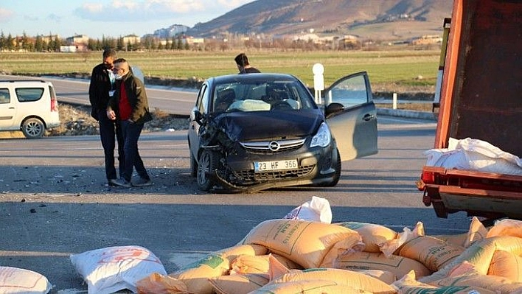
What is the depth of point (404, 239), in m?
6.387
